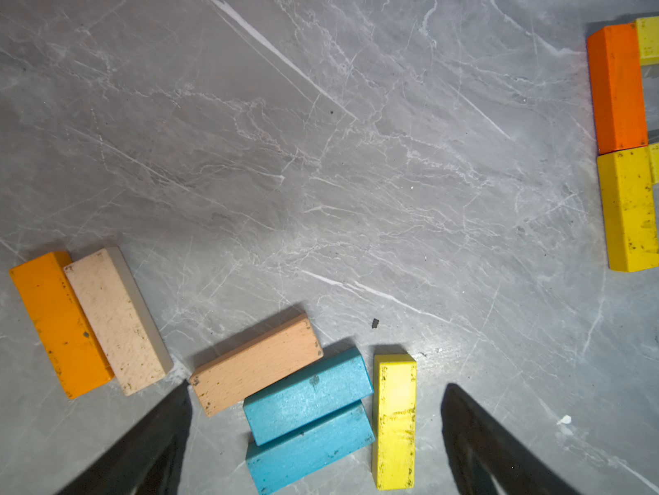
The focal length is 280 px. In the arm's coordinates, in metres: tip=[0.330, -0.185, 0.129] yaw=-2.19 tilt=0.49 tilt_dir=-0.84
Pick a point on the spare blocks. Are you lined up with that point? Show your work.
Spare blocks: at (308, 399)
Spot straight below the gripper: (302, 321)
Gap right in the picture ≈ 0.004 m
Gap up in the picture ≈ -0.051 m
Picture right, in the arm's axes = (cos(yaw), sin(yaw)) = (cos(-2.19), sin(-2.19)) = (-0.580, -0.814)
Picture up, in the arm's axes = (-sin(yaw), cos(yaw)) = (0.814, -0.580)
Move = gap right * picture right + gap up * picture up = 0.004 * (-0.580, -0.814) + (-0.051) * (0.814, -0.580) = (-0.044, 0.026) m
Target = tip + move = (0.330, -0.185) + (-0.044, 0.026) = (0.286, -0.159) m
Distance to move = sqrt((-0.044)^2 + 0.026^2) = 0.051 m
Lined up (within 0.02 m)? 0.051 >= 0.02, so no
